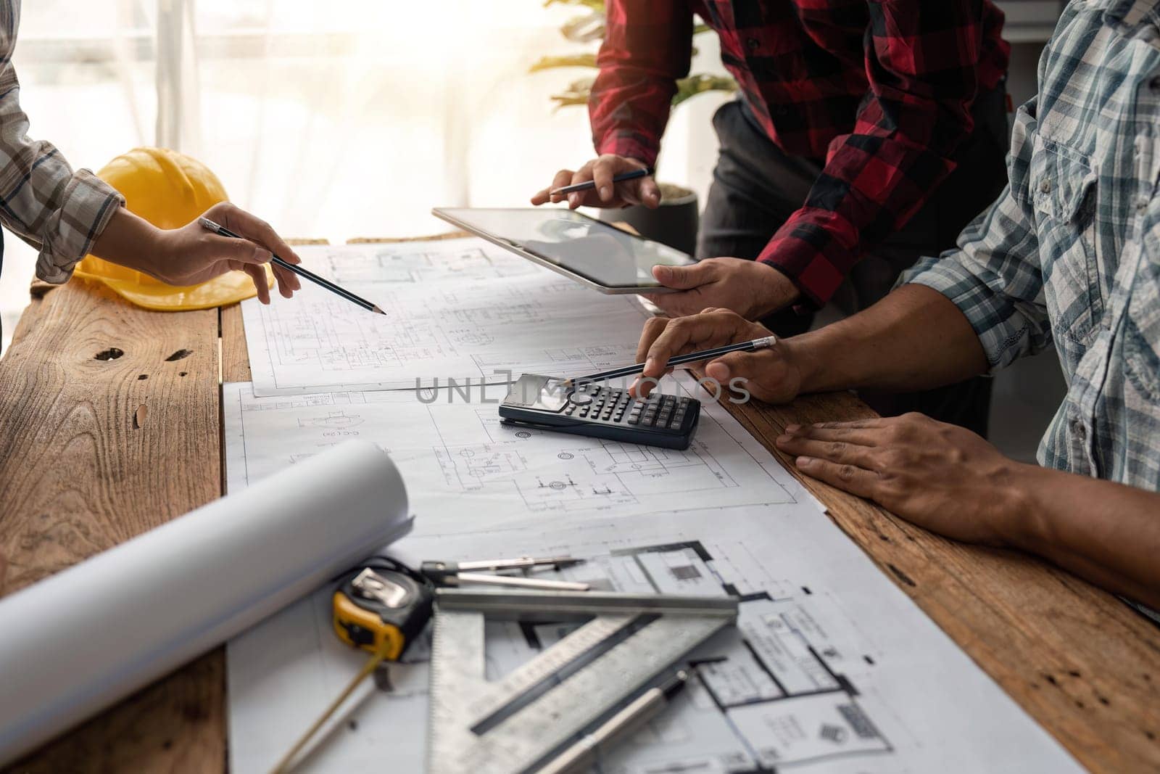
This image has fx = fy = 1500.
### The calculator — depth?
~1174 mm

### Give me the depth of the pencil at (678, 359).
~1220 mm

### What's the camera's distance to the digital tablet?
~1431 mm

